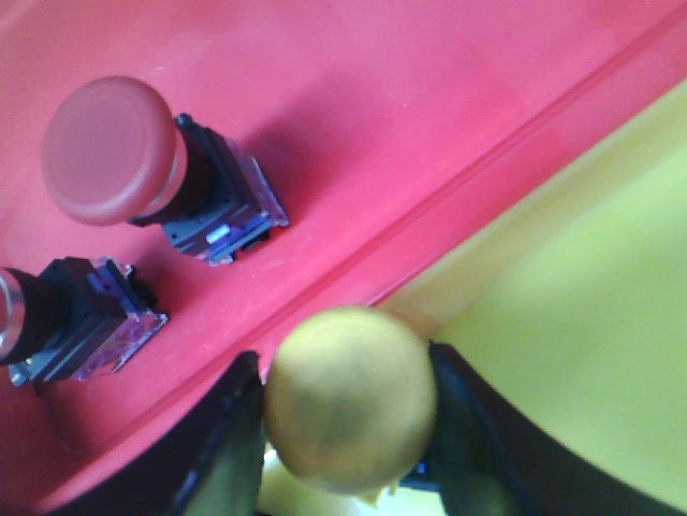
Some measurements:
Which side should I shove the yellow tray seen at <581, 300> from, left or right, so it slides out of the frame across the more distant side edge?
Right.
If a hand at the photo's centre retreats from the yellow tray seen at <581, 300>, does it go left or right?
Left.
